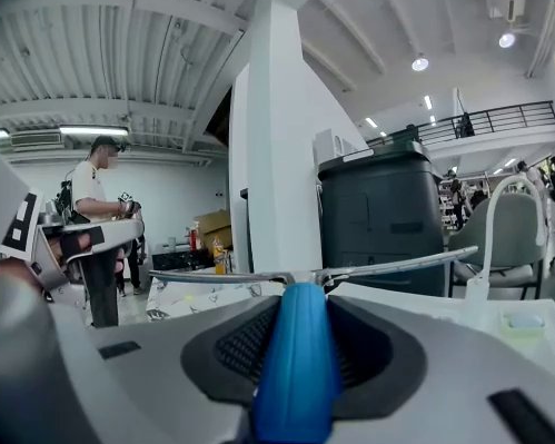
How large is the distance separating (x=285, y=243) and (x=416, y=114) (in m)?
6.641

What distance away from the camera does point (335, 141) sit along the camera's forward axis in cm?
185.8

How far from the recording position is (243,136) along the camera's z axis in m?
1.538

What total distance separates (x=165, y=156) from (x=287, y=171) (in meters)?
3.623

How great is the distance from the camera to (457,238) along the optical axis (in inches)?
18.25

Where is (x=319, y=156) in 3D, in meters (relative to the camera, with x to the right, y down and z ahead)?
(0.514, -0.823, 1.954)

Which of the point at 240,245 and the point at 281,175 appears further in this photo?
the point at 240,245

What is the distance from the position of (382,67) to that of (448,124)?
2.934 meters

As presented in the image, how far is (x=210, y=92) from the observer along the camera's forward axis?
1.691 meters

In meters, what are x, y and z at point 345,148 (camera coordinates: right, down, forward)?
(0.917, -1.019, 2.063)

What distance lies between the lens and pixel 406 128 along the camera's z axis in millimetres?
4199

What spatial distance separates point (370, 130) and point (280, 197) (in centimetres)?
683.5

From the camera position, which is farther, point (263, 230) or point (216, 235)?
point (216, 235)

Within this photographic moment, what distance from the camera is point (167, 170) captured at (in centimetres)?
333.4

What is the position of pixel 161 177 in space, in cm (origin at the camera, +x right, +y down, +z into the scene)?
(-250.7, -91.3, 326.9)

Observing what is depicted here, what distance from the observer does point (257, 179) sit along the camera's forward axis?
0.684 m

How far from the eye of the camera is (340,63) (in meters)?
3.881

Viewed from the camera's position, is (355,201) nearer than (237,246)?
Yes

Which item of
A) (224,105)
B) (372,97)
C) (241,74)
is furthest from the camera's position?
(372,97)

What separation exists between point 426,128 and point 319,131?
4.920m

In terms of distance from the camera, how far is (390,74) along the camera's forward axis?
3662 millimetres

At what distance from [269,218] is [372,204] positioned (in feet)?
1.341

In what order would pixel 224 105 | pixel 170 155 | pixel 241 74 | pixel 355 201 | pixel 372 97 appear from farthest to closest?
pixel 372 97, pixel 170 155, pixel 224 105, pixel 241 74, pixel 355 201
